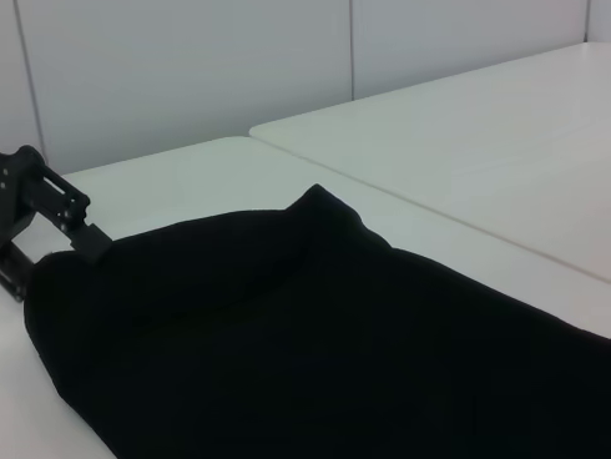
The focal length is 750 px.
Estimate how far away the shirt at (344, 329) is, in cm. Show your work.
Actual size ≈ 31.9 cm
Endpoints: (28, 329), (581, 329)
Size in the image = 581 − 28 = 553 px
Depth = focal length × actual size / size in the image = 750 × 31.9 / 553 = 43.3 cm
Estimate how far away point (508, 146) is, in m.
0.726
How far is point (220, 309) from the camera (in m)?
0.465
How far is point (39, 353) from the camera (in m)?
0.455
